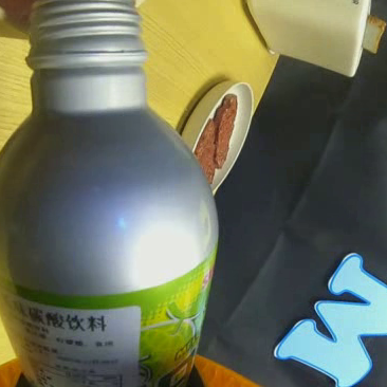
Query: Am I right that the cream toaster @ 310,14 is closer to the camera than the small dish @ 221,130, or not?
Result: yep
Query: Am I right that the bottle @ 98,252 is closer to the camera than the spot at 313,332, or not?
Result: yep
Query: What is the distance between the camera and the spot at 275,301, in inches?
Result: Maybe 28.5 inches.
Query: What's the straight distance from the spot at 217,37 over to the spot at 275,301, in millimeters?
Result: Estimated: 608 millimeters.
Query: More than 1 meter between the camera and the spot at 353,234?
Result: nope
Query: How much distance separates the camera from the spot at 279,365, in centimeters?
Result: Roughly 71.2 centimeters.
